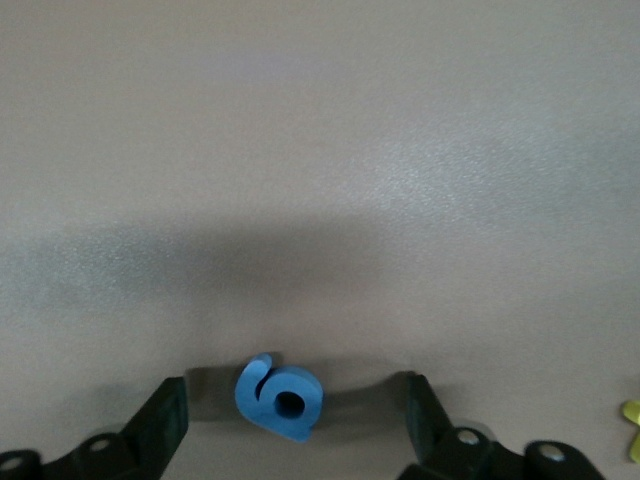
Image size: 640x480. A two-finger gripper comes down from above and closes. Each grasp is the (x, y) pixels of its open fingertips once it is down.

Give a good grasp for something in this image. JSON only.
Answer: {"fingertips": [[255, 447], [305, 339]]}

